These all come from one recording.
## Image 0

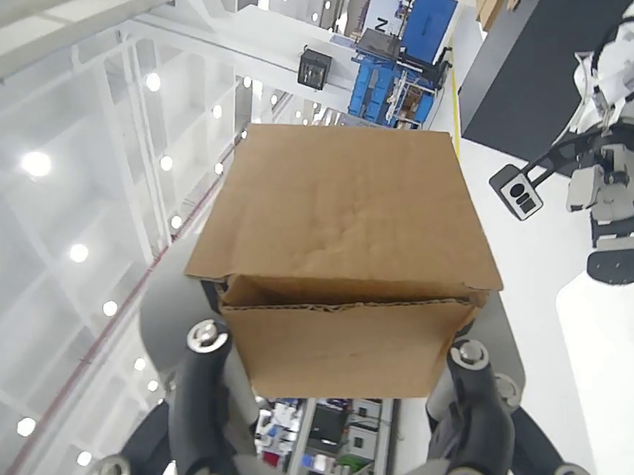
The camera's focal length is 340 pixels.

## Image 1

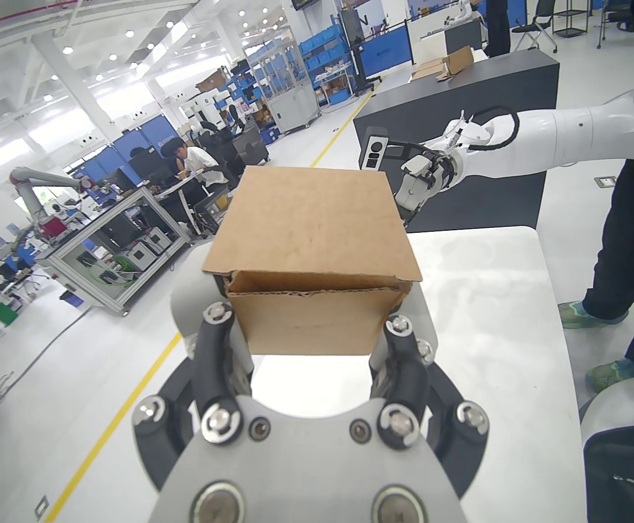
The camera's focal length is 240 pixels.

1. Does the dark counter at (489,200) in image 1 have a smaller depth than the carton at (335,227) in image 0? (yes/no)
no
